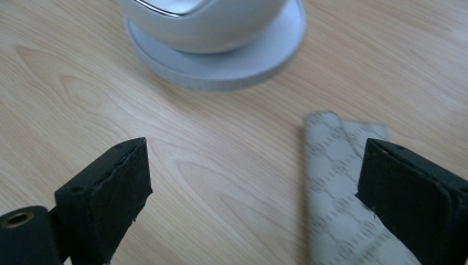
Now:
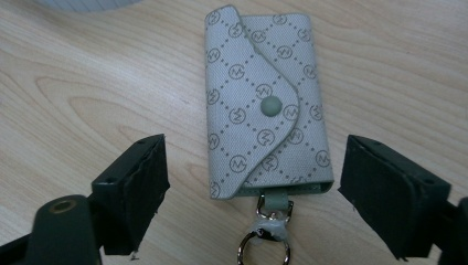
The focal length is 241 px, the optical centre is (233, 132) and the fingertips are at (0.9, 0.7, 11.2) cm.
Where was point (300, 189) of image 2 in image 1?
out of view
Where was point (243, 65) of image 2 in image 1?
[344, 163]
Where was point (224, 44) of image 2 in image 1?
[327, 142]
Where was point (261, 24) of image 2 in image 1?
[351, 128]
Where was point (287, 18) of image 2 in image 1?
[371, 127]
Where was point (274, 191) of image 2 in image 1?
out of view
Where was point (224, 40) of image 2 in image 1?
[327, 138]
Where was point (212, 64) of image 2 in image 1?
[317, 157]
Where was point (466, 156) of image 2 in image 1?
out of view
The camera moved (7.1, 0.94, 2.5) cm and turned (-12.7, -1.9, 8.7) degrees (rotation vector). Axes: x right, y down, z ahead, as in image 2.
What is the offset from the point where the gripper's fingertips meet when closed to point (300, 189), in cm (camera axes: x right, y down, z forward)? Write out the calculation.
Same point in image 1: out of view, so can't triangulate
Depth ~ 12.9 cm
Right of the camera = (x - centre x) * depth / focal length = (300 - 233) * 12.9 / 241 = 3.6 cm
Down from the camera = (y - centre y) * depth / focal length = (189 - 132) * 12.9 / 241 = 3.1 cm
Offset = (right, down, depth) - fingertips = (3.6, 3.1, 12.9) - (0.9, 0.7, 11.2) = (2.7, 2.4, 1.7) cm
Between the fingers? no
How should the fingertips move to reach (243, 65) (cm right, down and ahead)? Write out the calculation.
Same point in image 1: (344, 163)
Lens distortion: small
Without the rotation = (344, 163) rotated by (12.7, 1.9, -8.7) degrees = (354, 91)
Parallax in x = 354 - 243 = 111 px
Pixels from centre = 354 - 233 = 121 px
Depth = (focal length * move right - pixels from centre * move ahead) / parallax = (241 * 7.1 - 121 * 2.5) / 111 = (1711.1 - 302.5) / 111 = 1408.6 / 111 = 12.7 cm
Right of the camera = (x - centre x) * depth / focal length = (243 - 233) * 12.7 / 241 = 0.5 cm
Down from the camera = (y - centre y) * depth / focal length = (65 - 132) * 12.7 / 241 = -3.5 cm
Offset = (right, down, depth) - fingertips = (0.5, -3.5, 12.7) - (0.9, 0.7, 11.2) = (-0.4, -4.2, 1.5) cm
Between the fingers? no
